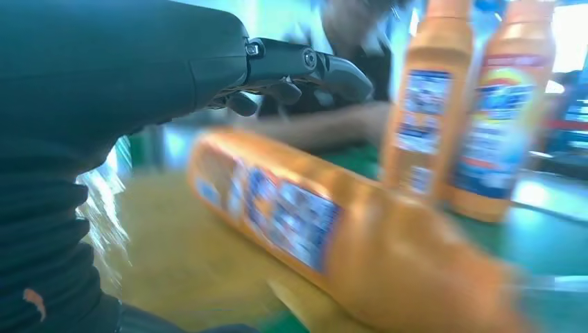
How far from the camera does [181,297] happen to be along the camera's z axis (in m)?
0.209

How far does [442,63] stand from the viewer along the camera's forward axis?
0.357 meters

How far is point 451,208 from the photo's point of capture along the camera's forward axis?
1.371ft

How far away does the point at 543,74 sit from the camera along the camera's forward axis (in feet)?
1.130
